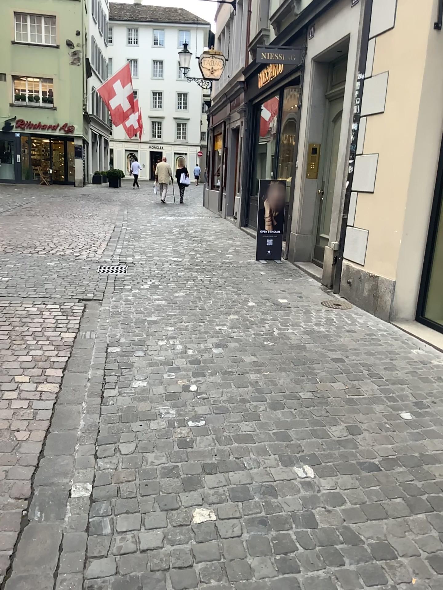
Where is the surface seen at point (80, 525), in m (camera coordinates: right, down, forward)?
(-0.54, 0.92, 1.91)

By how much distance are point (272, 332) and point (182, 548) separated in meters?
2.54

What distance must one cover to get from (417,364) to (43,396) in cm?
261

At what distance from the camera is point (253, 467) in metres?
2.32

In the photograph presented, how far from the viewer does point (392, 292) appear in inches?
181

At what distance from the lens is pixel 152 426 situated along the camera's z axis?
2668 mm

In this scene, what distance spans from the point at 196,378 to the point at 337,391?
3.04 feet

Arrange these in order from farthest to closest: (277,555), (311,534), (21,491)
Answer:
(21,491) > (311,534) > (277,555)

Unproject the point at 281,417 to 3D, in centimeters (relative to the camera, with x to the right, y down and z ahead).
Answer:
(35, 74, 282)

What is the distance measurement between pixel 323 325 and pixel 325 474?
225cm

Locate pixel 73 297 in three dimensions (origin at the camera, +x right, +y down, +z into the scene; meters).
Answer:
(-1.46, 0.09, 4.89)

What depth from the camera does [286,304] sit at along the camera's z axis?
497 cm

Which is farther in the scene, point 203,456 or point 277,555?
point 203,456

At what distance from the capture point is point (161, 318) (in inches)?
174

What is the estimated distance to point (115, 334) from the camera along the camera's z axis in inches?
158

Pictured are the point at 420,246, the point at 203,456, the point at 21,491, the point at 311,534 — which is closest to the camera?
the point at 311,534

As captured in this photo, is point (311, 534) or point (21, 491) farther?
point (21, 491)

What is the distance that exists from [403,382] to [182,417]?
155 cm

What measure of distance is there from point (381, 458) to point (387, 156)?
10.3 ft

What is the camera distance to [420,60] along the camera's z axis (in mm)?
4141

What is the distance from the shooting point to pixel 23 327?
13.1ft

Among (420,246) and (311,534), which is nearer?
(311,534)

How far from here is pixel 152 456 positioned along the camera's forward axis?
93.7 inches
